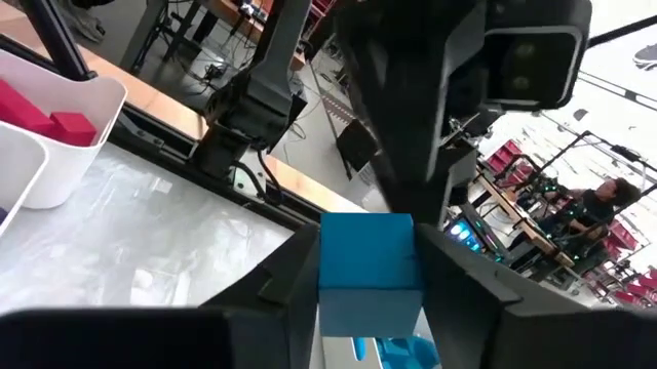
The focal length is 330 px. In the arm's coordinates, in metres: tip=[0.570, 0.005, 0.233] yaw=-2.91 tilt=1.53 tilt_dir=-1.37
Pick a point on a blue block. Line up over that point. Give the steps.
Blue block: at (366, 259)
Spot straight below the gripper: (357, 241)
Offset right in the image ≈ 0.000 m
Offset up in the image ≈ -0.012 m
Image right, in the arm's axes = (cos(yaw), sin(yaw)) = (cos(-2.91), sin(-2.91)) = (-0.973, -0.230)
Image up, in the arm's axes = (-sin(yaw), cos(yaw)) = (0.230, -0.973)
Move = offset right * image right + offset up * image up = 0.000 * (-0.973, -0.230) + (-0.012) * (0.230, -0.973) = (-0.003, 0.012) m
New position = tip + move = (0.570, 0.005) + (-0.003, 0.012) = (0.567, 0.017) m
Distance to move = sqrt((-0.003)^2 + 0.012^2) = 0.012 m
Lined up to begin with (within 0.02 m)? 0.012 < 0.02, so yes
